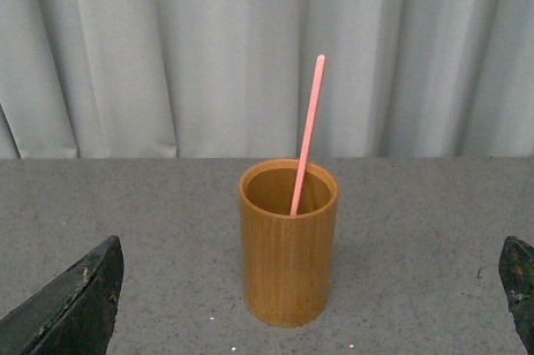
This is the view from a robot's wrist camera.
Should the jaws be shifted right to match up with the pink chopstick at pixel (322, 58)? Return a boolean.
True
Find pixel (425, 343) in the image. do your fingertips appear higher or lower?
Higher
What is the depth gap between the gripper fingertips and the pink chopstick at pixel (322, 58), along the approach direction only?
Approx. 12.1 inches
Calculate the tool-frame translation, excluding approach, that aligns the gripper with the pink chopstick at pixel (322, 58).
1.6 inches right, then 2.5 inches down
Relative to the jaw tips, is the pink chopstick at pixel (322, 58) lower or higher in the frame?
Higher
